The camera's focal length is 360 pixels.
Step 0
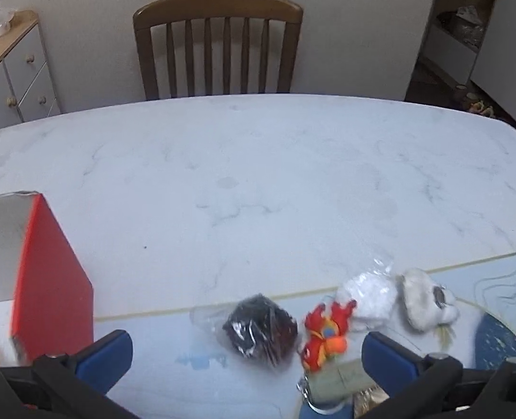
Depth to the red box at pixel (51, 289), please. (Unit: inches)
7.0 inches
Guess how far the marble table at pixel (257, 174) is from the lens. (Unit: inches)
14.5 inches
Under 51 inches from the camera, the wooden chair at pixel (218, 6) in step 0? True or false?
true
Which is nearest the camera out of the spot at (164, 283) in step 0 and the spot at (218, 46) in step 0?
the spot at (164, 283) in step 0
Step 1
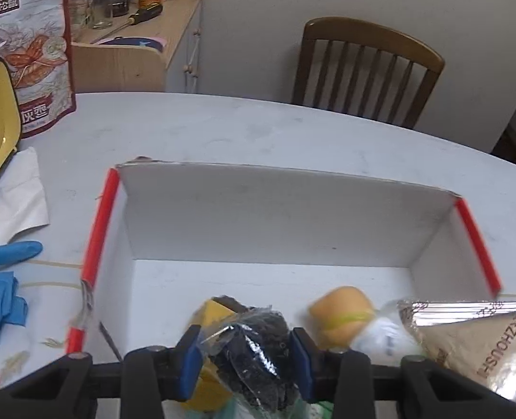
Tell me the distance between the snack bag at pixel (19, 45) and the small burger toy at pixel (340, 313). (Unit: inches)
17.8 inches
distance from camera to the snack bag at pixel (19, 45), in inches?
12.8 inches
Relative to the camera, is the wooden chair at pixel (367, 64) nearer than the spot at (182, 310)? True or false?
false
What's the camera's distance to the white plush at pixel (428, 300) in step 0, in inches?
9.7 inches
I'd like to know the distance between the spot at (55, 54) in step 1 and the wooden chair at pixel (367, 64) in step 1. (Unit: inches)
36.3 inches
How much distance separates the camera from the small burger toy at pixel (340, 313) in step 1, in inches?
9.8 inches
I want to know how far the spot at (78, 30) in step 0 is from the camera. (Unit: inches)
34.7 inches
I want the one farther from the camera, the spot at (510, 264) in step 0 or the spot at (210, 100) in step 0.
the spot at (210, 100) in step 0
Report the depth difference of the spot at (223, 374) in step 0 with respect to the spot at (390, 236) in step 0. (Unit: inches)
-4.1 inches
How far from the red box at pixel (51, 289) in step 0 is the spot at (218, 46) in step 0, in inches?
36.8 inches
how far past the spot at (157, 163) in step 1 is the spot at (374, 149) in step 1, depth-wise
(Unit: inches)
9.6 inches
